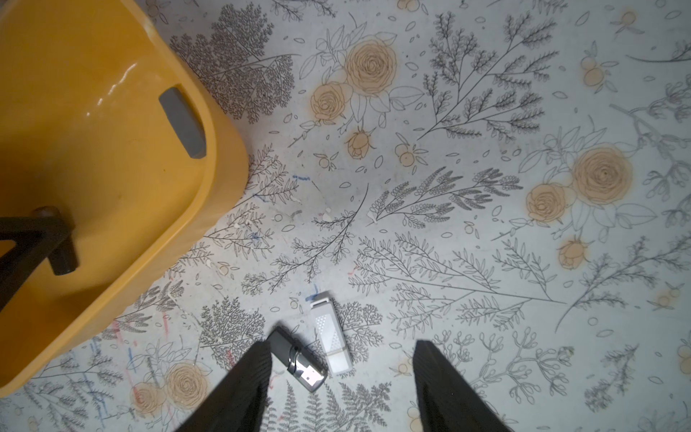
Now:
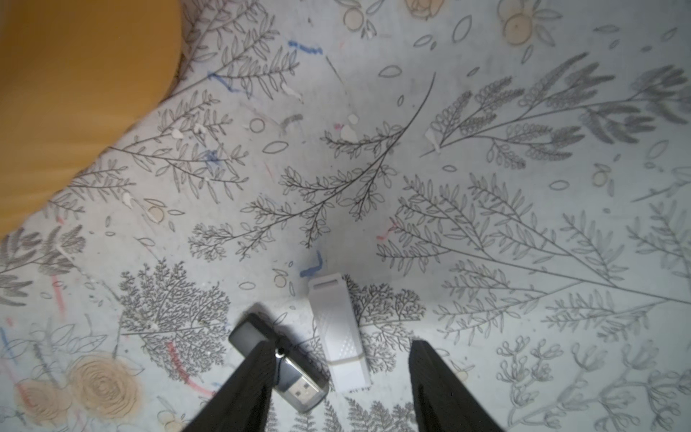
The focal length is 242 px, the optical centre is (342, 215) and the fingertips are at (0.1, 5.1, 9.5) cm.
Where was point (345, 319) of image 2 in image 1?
[332, 324]
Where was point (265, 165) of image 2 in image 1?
[283, 238]
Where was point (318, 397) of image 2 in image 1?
[321, 381]
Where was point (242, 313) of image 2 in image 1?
[271, 327]
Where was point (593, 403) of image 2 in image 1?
[504, 376]
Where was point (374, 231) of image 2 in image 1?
[346, 270]
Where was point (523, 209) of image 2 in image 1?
[429, 250]
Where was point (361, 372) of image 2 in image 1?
[345, 359]
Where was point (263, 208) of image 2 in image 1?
[282, 262]
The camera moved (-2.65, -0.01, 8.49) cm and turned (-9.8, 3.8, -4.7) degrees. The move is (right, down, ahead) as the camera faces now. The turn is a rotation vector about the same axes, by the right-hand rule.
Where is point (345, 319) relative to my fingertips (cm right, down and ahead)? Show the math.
In image 1: (332, 324)
Lens distortion: small, but non-square pixels can throw off triangulation
Depth ~ 10.8 cm
Right of the camera ~ 0.2 cm
Down from the camera ~ 4.3 cm
From the fingertips = (right, down, depth) - fingertips = (0.2, 4.3, 10.8) - (0.1, 5.1, 9.5) = (0.1, -0.8, 1.3) cm
If I closed now, would that point be between the fingertips? maybe
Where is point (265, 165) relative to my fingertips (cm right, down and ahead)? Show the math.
In image 1: (283, 238)
Lens distortion: small, but non-square pixels can throw off triangulation
Depth ~ 10.7 cm
Right of the camera = (x - centre x) * depth / focal length = (265 - 342) * 10.7 / 242 = -3.4 cm
Down from the camera = (y - centre y) * depth / focal length = (165 - 215) * 10.7 / 242 = -2.2 cm
From the fingertips = (right, down, depth) - fingertips = (-3.4, -2.2, 10.7) - (0.1, 5.1, 9.5) = (-3.5, -7.3, 1.2) cm
If I closed now, would that point be between the fingertips? no
